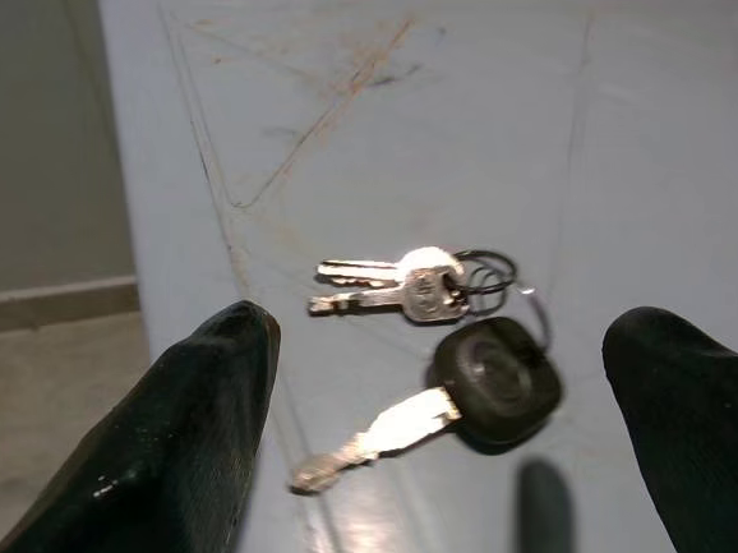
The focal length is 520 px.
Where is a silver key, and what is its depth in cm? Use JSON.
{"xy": [427, 413], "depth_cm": 13.6}
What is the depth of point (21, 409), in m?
0.83
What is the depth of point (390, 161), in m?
0.21
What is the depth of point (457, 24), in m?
0.31
